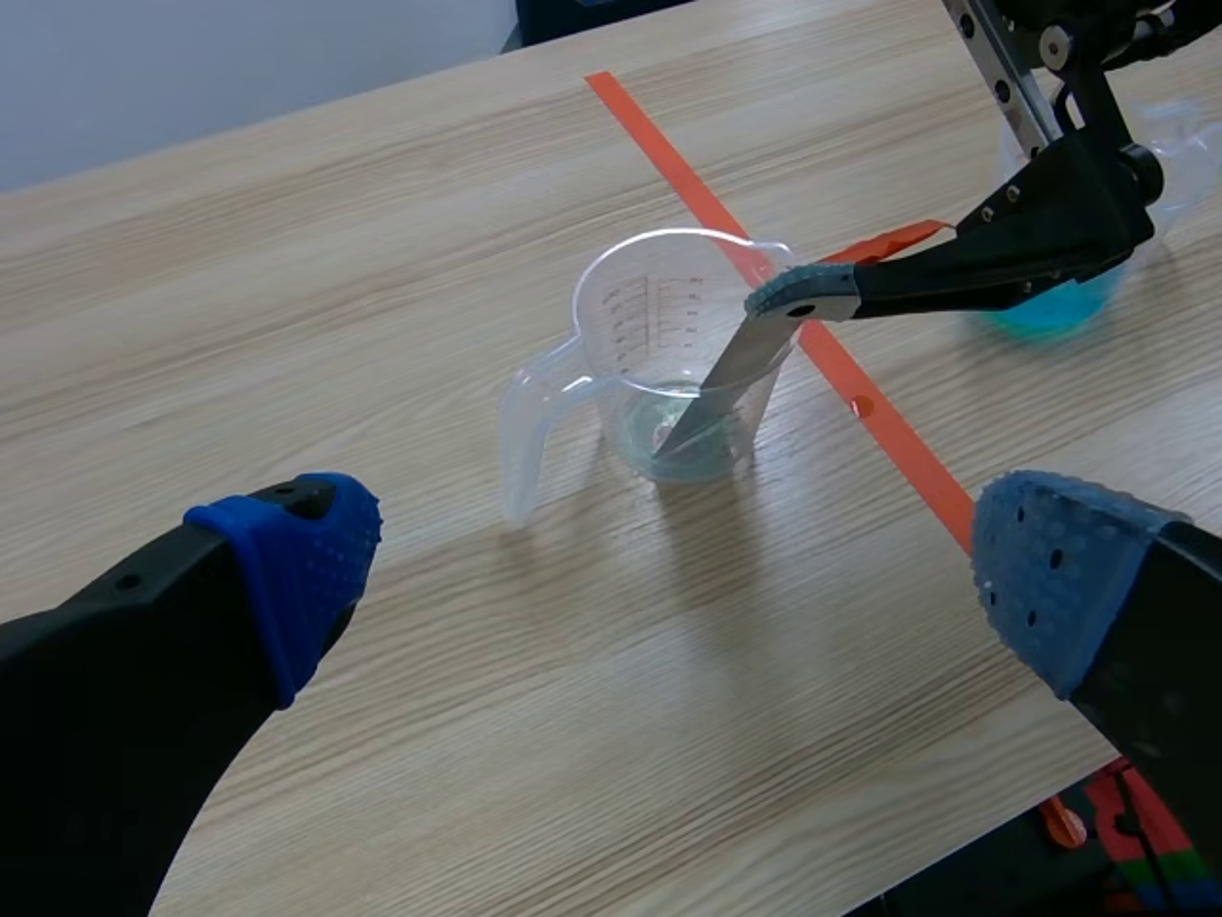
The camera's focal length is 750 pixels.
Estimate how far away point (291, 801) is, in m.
0.292
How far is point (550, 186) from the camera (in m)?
0.492
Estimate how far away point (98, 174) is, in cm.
52.5
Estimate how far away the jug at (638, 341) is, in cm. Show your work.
True span ≈ 10.9 cm
Endpoints: (616, 246), (671, 480)
Span in the image = √((671 - 616)² + (480 - 246)²) = 240 px
Distance from the camera = focal length × true span / span in the image = 750 × 10.9 / 240 = 34.1 cm
